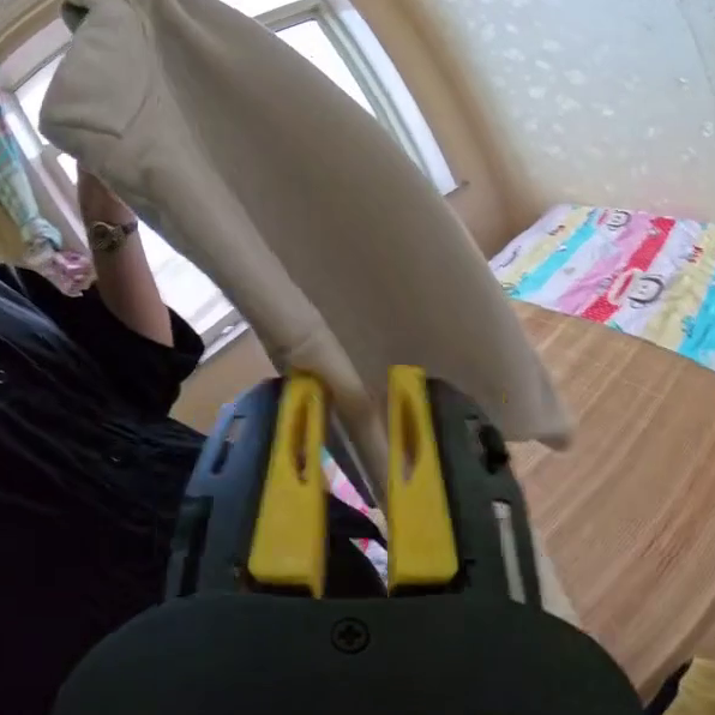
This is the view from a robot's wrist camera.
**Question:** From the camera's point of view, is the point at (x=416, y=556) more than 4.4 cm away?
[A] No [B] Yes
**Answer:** B

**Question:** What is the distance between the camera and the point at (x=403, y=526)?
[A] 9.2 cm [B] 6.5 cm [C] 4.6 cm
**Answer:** B

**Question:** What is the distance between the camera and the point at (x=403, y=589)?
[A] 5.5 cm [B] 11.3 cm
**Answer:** A

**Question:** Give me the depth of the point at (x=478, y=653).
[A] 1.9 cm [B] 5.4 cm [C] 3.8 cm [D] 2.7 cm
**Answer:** C

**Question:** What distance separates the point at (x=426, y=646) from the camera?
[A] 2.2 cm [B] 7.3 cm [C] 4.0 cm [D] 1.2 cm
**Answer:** C

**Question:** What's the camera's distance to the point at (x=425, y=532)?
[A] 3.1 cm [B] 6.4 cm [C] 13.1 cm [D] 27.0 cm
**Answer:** B

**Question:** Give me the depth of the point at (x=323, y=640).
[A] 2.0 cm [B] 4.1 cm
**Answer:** B

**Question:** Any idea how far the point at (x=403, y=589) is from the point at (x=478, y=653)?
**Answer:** 2.0 cm

